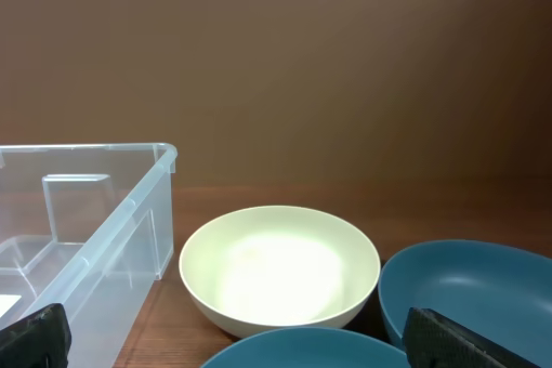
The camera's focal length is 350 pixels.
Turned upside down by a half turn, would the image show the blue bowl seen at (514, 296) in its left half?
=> yes
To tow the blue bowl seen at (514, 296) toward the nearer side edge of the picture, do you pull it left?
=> no
